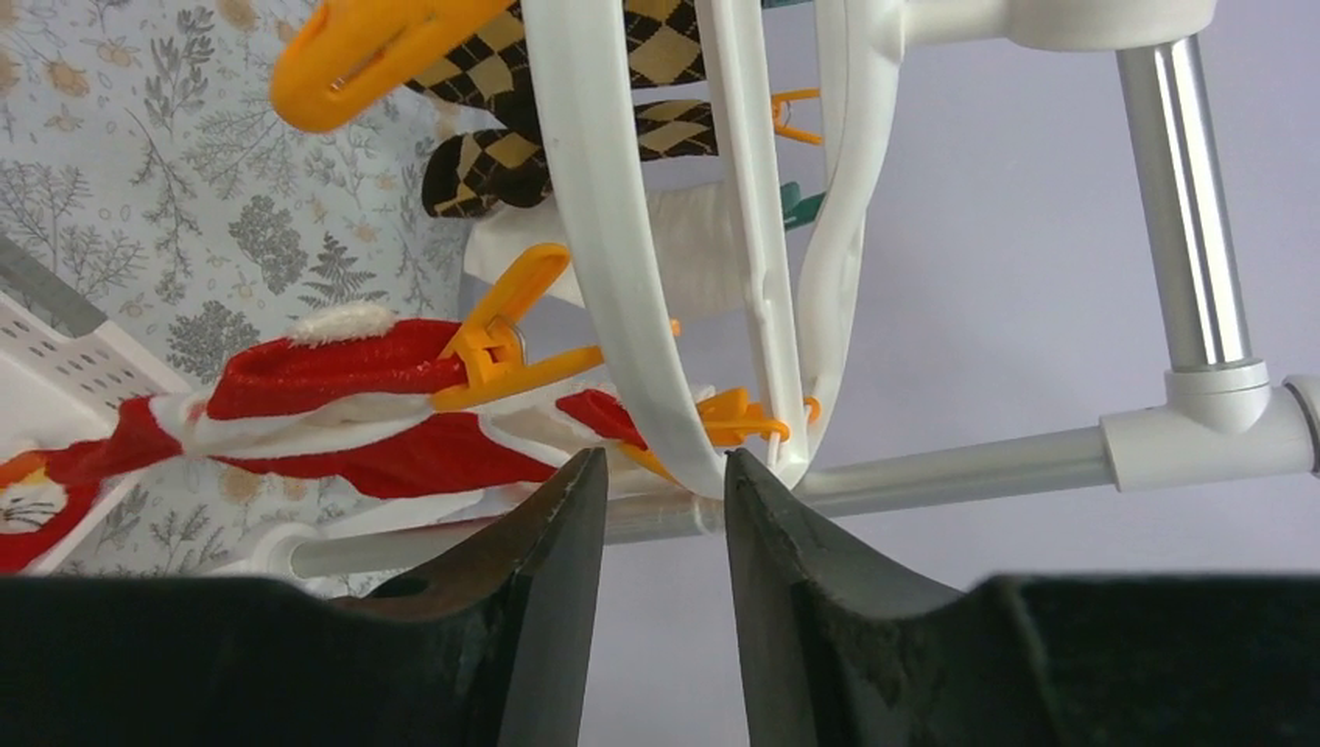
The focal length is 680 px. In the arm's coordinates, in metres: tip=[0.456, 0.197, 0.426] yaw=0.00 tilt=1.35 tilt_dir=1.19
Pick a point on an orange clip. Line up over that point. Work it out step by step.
Orange clip: pixel (369, 42)
Spot straight below the gripper: (63, 516)
Gap right in the image ≈ -0.066 m (measured parallel to the ground, though from here the point appears right of the landing spot)
Gap up in the image ≈ 0.073 m
Image right, in the arm's axes = (cos(yaw), sin(yaw)) = (cos(0.00), sin(0.00)) = (1.000, 0.000)
Image up, in the arm's axes = (-sin(yaw), cos(yaw)) = (0.000, 1.000)
Move = gap right × image right + gap up × image up = -0.066 × (1.000, 0.000) + 0.073 × (0.000, 1.000) = (-0.066, 0.073) m
New position = tip + move = (0.456, 0.197) + (-0.066, 0.073) = (0.390, 0.270) m
Length of the move = √((-0.066)² + 0.073²) = 0.098 m
Lined up to begin with (within 0.02 m)? 0.098 ≥ 0.02, so no
